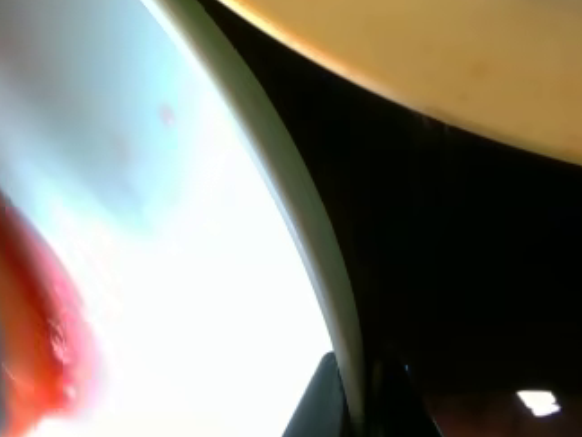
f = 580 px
| more distant: the point at (193,105) or the point at (546,114) | point at (193,105) |
| estimated depth of the point at (263,178) (metres) | 0.094 |
| distance from camera to the point at (541,81) (metres) | 0.069 |
| the point at (372,389) depth estimate (metres) | 0.080 |
| the point at (2,35) camera depth (metres) | 0.110 |
| spatial distance the point at (546,114) to the point at (512,389) (metres) | 0.046 |
| the point at (512,389) z distance from camera (metres) | 0.092 |
